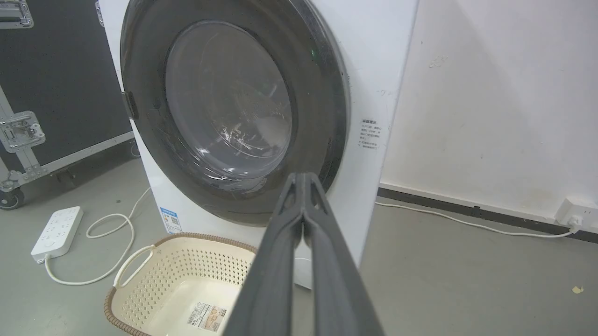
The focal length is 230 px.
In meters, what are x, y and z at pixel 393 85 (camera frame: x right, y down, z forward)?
(0.132, -0.112, 0.312)

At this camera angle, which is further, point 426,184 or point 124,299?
point 426,184

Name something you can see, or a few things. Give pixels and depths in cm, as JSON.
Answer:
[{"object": "black wheeled case", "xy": [61, 70], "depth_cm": 84.9}]

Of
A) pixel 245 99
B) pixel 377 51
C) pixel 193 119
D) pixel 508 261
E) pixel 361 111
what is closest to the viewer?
pixel 377 51

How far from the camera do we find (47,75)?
0.812m

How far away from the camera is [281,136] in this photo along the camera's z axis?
18.44 inches

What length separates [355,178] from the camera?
0.396m

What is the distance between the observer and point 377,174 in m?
0.377

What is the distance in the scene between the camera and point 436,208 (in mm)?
909

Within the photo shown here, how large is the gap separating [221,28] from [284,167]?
10.21 inches

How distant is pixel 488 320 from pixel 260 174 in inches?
26.56

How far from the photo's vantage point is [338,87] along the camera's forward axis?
0.300 meters

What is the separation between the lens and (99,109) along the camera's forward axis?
1.012 meters

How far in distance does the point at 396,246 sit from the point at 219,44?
30.25 inches

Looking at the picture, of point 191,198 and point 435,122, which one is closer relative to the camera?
point 191,198

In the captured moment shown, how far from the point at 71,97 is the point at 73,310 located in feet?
2.724

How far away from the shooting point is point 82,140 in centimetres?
97.4

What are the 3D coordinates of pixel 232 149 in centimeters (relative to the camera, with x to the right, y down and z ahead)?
(-15.2, -4.1, 53.7)
